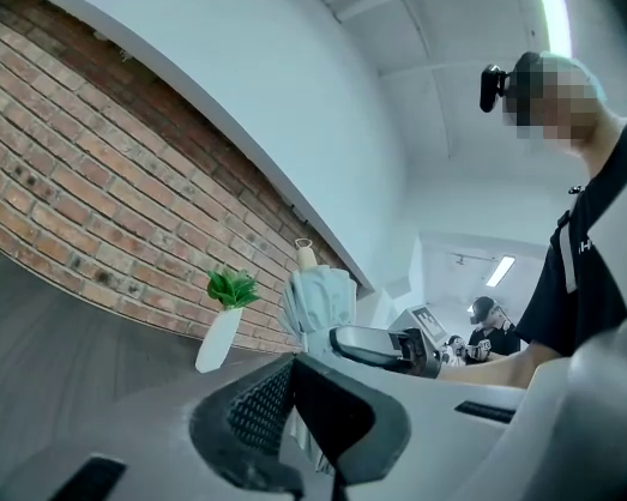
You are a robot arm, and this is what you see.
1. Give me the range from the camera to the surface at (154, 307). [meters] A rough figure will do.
0.43 meters.
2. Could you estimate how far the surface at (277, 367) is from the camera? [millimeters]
81 millimeters.
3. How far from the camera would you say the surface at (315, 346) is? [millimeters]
171 millimeters.
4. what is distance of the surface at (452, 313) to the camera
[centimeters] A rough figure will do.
461 centimeters.
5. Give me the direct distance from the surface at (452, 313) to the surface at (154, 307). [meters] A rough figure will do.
6.54 meters.
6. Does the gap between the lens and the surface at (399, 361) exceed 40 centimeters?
No.
